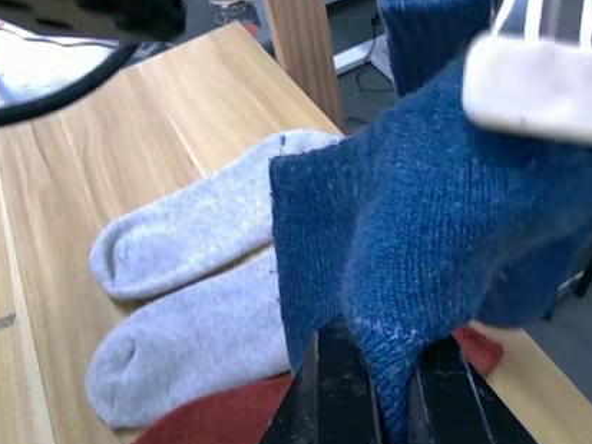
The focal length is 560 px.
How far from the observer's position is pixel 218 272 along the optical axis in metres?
0.357

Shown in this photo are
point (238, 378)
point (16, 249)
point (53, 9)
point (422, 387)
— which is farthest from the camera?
point (16, 249)

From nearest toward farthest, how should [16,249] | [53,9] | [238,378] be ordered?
[53,9]
[238,378]
[16,249]

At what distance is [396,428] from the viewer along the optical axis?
70 millimetres

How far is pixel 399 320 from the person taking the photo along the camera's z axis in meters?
0.075

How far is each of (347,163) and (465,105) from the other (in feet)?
0.123

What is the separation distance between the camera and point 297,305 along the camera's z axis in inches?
4.97

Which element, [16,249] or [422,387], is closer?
[422,387]

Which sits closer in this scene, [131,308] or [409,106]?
[409,106]

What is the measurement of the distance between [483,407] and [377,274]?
0.023 metres

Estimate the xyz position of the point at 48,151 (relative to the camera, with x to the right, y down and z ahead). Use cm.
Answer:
(-20.2, -5.7, 47.6)

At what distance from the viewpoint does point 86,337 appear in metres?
0.338

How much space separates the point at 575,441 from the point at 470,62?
0.762ft

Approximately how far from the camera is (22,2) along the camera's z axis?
4.66 inches

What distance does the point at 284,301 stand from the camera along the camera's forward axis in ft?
0.418

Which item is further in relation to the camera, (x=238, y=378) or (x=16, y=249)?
(x=16, y=249)

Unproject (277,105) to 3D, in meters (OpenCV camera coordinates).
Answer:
(-0.014, -0.093, 0.462)

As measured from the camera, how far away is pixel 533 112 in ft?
0.243

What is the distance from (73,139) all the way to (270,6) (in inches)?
7.67

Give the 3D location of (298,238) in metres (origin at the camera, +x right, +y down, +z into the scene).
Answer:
(0.001, 0.004, 0.125)

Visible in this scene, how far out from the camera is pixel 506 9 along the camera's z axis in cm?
7.5

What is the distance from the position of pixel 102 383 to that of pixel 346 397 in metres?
0.272

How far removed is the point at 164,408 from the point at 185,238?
118 mm
